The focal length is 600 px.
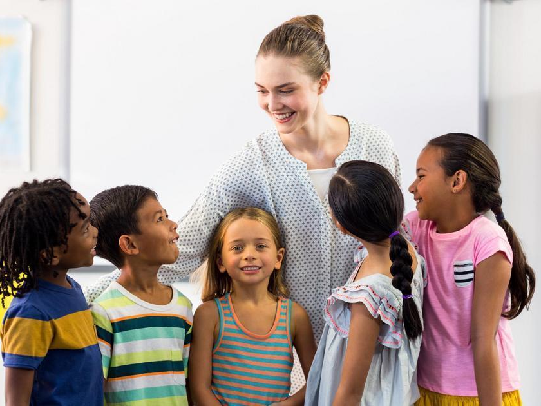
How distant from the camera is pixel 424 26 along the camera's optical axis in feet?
7.77

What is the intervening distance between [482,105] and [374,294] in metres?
1.44

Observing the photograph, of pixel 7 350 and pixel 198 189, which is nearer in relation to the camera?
pixel 7 350

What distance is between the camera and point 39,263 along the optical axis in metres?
1.12

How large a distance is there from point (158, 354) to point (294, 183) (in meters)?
0.54

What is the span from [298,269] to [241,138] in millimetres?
1017

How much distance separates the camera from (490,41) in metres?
2.37

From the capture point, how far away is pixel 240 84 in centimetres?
242

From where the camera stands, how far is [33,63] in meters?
2.45

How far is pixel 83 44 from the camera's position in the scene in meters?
2.44

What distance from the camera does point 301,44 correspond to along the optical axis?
1490 mm

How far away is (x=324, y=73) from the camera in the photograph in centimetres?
157

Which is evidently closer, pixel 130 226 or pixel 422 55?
pixel 130 226

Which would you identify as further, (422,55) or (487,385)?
(422,55)

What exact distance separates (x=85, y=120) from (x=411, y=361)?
1715mm

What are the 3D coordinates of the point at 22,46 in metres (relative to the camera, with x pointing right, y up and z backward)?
(-1.02, 0.65, -2.46)

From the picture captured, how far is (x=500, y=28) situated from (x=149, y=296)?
5.95 ft

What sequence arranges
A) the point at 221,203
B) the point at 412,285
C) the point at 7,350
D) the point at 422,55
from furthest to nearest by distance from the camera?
the point at 422,55 > the point at 221,203 > the point at 412,285 > the point at 7,350

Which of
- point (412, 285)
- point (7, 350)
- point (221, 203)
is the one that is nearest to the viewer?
point (7, 350)

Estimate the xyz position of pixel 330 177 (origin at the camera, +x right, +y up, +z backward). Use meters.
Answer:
(0.16, 0.07, -1.55)

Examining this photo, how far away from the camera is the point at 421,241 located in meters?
1.44

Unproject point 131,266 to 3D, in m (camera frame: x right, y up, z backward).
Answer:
(-0.31, -0.14, -1.34)

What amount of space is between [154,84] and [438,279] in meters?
1.53
